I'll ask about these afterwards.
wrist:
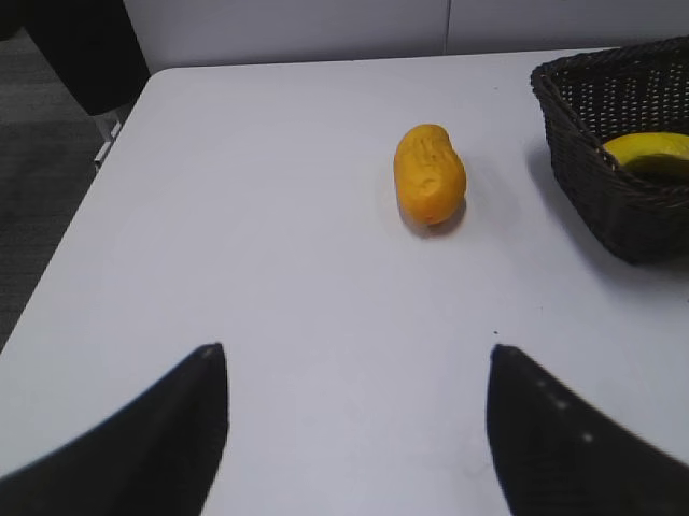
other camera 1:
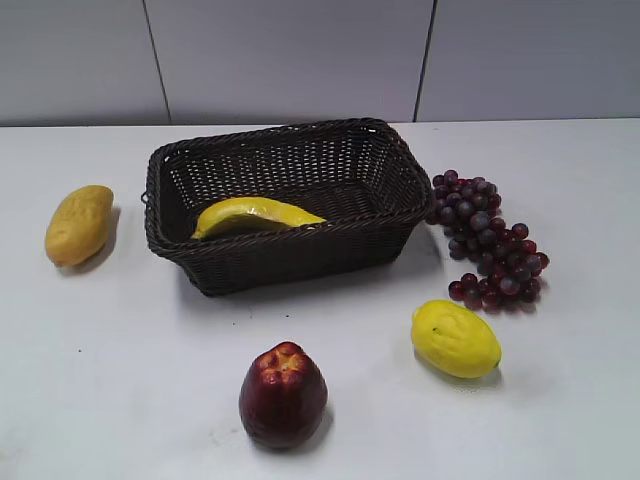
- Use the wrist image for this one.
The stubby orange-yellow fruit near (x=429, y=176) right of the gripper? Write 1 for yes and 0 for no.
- 1
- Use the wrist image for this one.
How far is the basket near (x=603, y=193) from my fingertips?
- 13.4 in
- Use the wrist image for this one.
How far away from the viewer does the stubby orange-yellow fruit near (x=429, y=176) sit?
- 17.7 in
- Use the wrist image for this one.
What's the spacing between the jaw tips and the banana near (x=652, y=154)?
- 17.0 in
